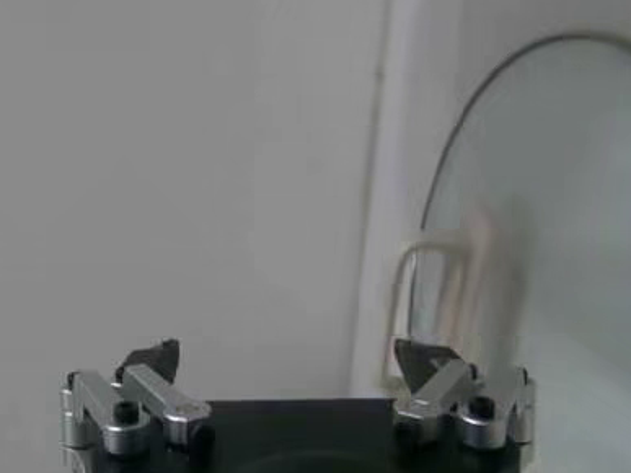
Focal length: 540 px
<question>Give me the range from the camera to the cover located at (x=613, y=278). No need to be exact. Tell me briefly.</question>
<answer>9 inches or so.</answer>
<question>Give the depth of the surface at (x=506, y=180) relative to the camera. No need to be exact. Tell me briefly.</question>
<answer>It's 12 inches away.</answer>
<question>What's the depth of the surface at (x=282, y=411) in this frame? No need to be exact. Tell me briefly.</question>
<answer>The camera is 7 inches from the surface at (x=282, y=411).</answer>
